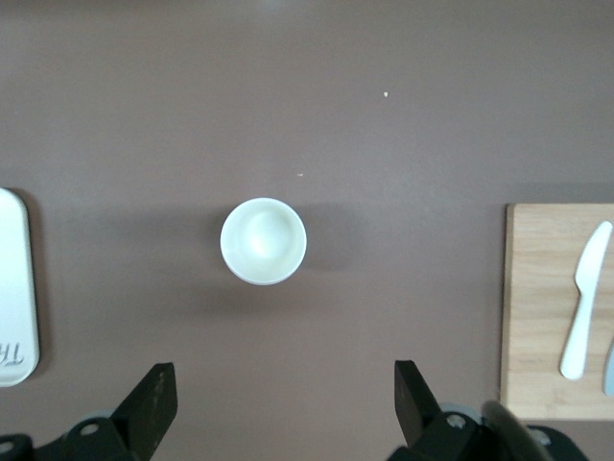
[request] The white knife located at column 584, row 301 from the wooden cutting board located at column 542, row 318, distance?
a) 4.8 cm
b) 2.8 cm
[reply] a)
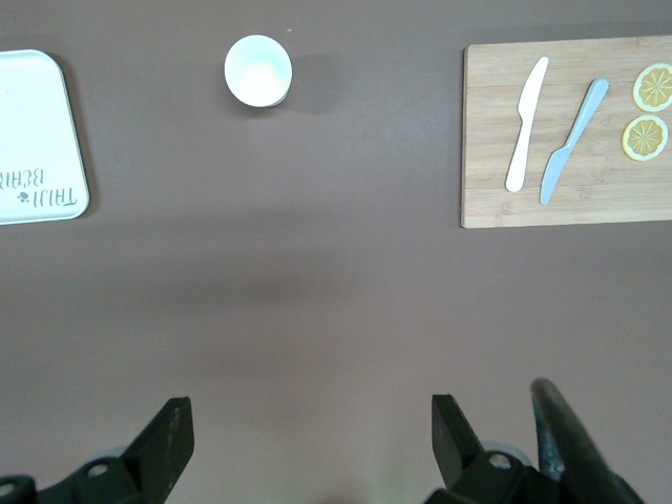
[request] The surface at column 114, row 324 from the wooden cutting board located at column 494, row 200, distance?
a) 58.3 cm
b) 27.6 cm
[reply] a)
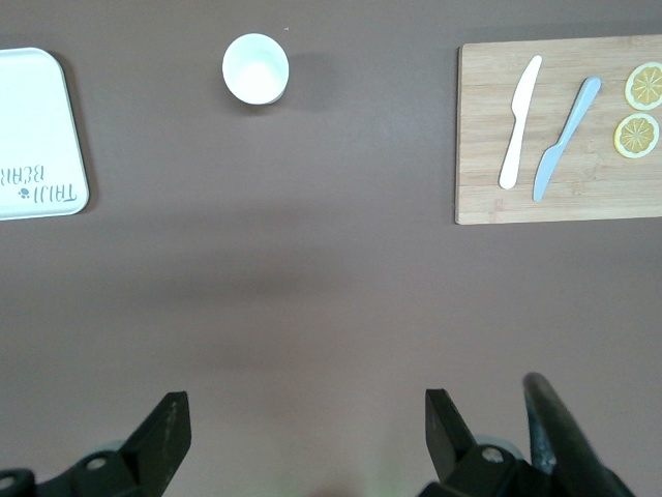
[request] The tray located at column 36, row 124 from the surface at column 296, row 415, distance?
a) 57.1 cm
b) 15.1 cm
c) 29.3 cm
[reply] a)
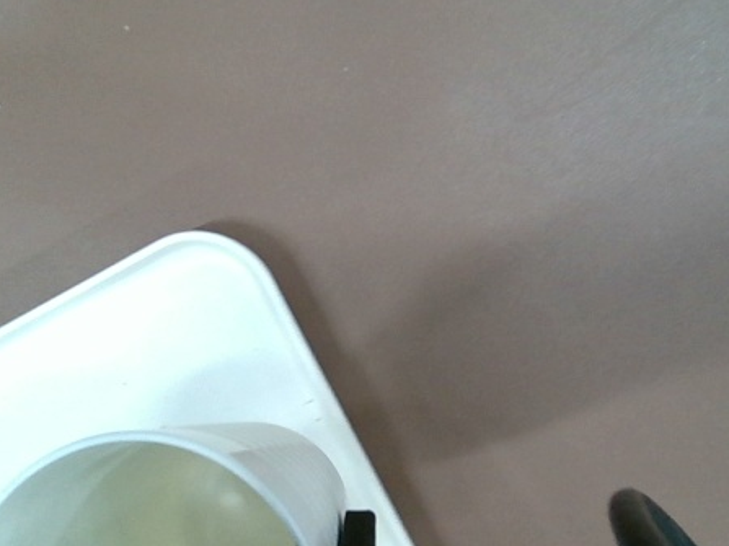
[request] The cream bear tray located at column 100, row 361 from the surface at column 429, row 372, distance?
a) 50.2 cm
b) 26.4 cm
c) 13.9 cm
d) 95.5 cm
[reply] c)
